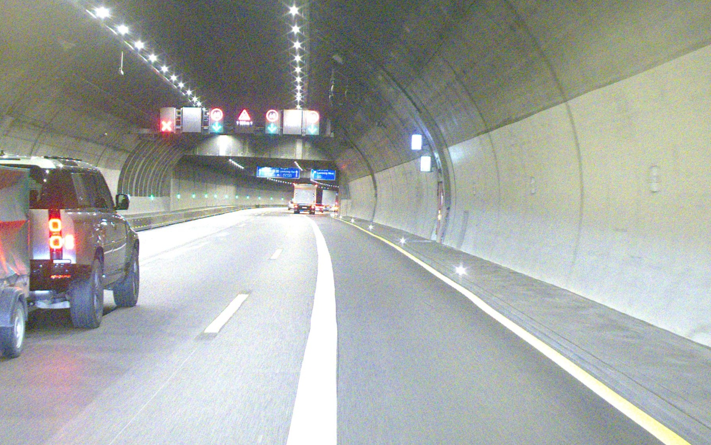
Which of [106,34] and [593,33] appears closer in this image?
[593,33]

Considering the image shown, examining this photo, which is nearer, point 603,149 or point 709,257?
point 709,257

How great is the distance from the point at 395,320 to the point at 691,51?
510 cm

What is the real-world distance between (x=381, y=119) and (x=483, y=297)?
43.5 meters

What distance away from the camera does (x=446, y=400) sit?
10564 mm

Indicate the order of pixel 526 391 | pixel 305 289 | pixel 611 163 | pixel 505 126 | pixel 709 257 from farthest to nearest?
pixel 505 126 → pixel 305 289 → pixel 611 163 → pixel 709 257 → pixel 526 391

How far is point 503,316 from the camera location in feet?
59.2

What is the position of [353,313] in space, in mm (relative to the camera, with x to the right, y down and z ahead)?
(-29, 1190, 18147)

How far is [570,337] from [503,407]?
193 inches

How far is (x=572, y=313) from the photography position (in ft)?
59.4

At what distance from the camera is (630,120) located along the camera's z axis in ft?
60.2

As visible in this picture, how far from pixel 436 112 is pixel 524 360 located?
29981 mm

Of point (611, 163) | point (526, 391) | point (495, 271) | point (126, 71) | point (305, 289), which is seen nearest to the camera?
point (526, 391)

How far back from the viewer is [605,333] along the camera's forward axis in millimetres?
15486

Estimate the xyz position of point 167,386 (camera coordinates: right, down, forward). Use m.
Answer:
(-1.50, 1.29, 10.95)

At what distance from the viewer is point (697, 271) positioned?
15065 millimetres

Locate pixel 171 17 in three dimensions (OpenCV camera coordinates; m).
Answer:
(-6.89, -7.60, 51.24)

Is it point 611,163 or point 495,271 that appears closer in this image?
point 611,163

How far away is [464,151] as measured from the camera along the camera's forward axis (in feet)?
135

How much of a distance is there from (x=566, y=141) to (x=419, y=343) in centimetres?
967

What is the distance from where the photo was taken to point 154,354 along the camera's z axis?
43.4ft

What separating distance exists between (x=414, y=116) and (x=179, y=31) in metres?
11.3

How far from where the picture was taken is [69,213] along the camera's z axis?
1419cm
